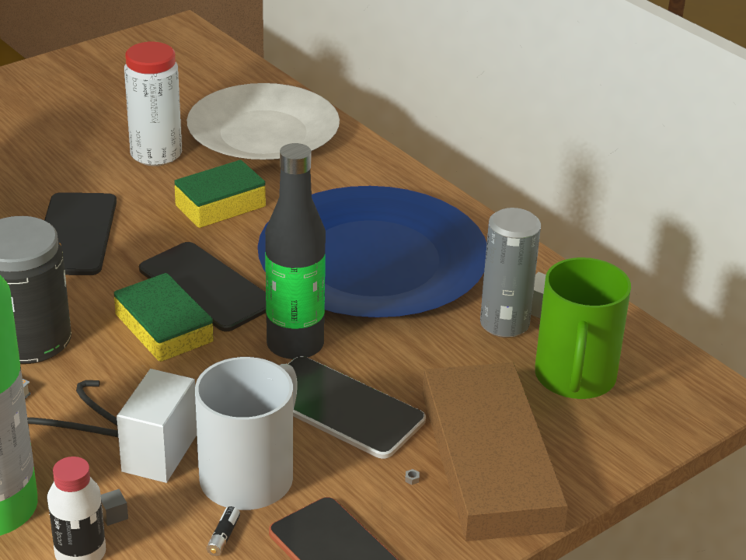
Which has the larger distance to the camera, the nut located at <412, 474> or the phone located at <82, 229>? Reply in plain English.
Of the nut located at <412, 474> and the phone located at <82, 229>, the one sitting further away is the phone.

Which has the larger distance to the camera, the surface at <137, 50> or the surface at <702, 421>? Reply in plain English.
Of the surface at <137, 50> and the surface at <702, 421>, the one sitting further away is the surface at <137, 50>.

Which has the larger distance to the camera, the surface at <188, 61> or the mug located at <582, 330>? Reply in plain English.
Of the surface at <188, 61> and the mug located at <582, 330>, the one sitting further away is the surface at <188, 61>.

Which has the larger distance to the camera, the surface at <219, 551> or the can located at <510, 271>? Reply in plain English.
Of the surface at <219, 551> and the can located at <510, 271>, the one sitting further away is the can located at <510, 271>.

